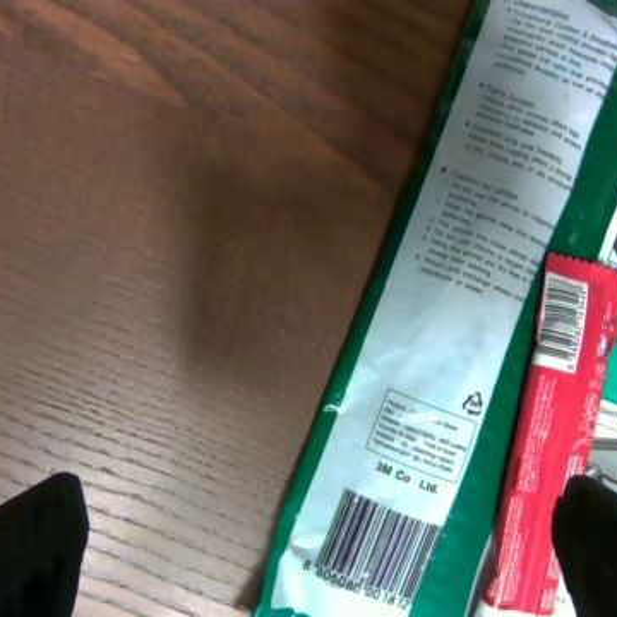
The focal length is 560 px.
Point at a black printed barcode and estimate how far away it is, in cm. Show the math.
Pixel: (377, 545)
Edge pixels: (330, 527), (425, 566)
Apparent span = √((425 - 330)² + (566 - 527)²) = 103 px
True span ≈ 3.6 cm
Distance = focal length × true span / apparent span = 560 × 3.6 / 103 = 19.6 cm
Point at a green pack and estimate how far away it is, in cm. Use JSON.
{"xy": [614, 122], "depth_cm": 20.0}
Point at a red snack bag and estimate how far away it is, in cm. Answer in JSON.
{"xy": [583, 285], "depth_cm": 19.6}
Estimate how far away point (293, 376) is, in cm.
20.0
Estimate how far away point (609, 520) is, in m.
0.079
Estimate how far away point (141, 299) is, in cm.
19.3
